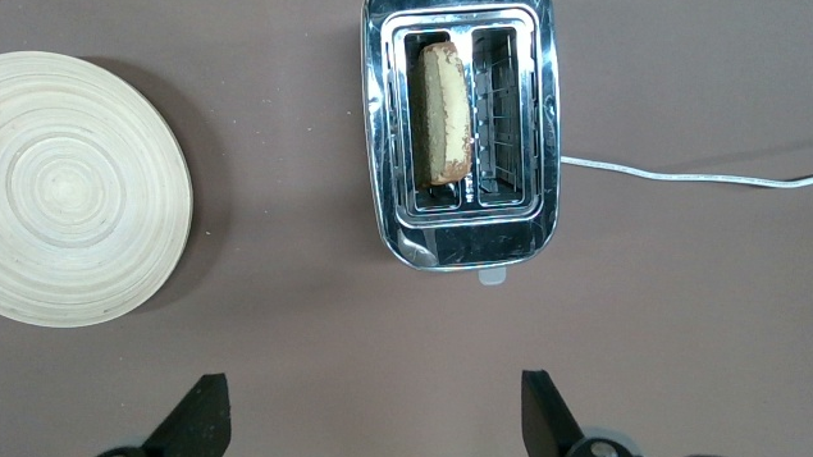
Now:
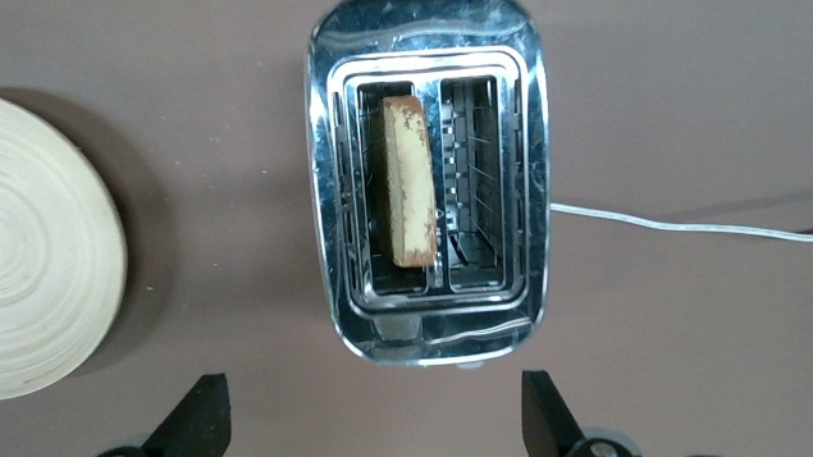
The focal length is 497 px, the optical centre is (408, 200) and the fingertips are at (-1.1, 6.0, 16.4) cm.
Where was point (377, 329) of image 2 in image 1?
[419, 238]
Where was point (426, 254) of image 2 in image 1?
[463, 163]
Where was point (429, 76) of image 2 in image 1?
[462, 27]
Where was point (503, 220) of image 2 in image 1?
[522, 147]
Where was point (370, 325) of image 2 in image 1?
[413, 234]
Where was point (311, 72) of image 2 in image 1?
[367, 25]
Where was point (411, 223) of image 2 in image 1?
[452, 137]
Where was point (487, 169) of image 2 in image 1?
[505, 112]
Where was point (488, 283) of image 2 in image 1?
[510, 201]
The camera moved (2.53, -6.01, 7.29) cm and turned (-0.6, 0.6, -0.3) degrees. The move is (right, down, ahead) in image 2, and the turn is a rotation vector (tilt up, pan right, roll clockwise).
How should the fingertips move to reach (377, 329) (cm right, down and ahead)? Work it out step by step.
In image 1: (419, 238)
Lens distortion: small
Without the rotation = (419, 238) rotated by (0.6, -0.6, 0.3) degrees = (414, 233)
Parallax in y = 233 - 329 = -96 px
Pixels from centre = 233 - 200 = 33 px
Depth = (focal length * move down - pixels from centre * move ahead) / parallax = (497 * (-6.01) - 33 * 7.29) / (-96) = (-2986.97 - 240.57) / (-96) = -3227.54 / (-96) = 33.6 cm
Right of the camera = (x - centre x) * depth / focal length = (377 - 408) * 33.6 / 497 = -2.1 cm
Down from the camera = (y - centre y) * depth / focal length = (329 - 200) * 33.6 / 497 = 8.7 cm
Offset = (right, down, depth) - fingertips = (-2.1, 8.7, 33.6) - (-1.1, 6.0, 16.4) = (-1.0, 2.7, 17.2) cm
Is that point where the fingertips would close? no
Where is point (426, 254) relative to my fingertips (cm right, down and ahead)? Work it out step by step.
In image 1: (463, 163)
Lens distortion: small
Without the rotation = (463, 163) rotated by (0.6, -0.6, 0.3) degrees = (458, 158)
Parallax in y = 158 - 254 = -96 px
Pixels from centre = 158 - 200 = -42 px
Depth = (focal length * move down - pixels from centre * move ahead) / parallax = (497 * (-6.01) - (-42) * 7.29) / (-96) = (-2986.97 - (-306.18)) / (-96) = -2680.79 / (-96) = 27.9 cm
Right of the camera = (x - centre x) * depth / focal length = (426 - 408) * 27.9 / 497 = 1.0 cm
Down from the camera = (y - centre y) * depth / focal length = (254 - 200) * 27.9 / 497 = 3.0 cm
Offset = (right, down, depth) - fingertips = (1.0, 3.0, 27.9) - (-1.1, 6.0, 16.4) = (2.1, -3.0, 11.5) cm
Is that point where the fingertips would close? no
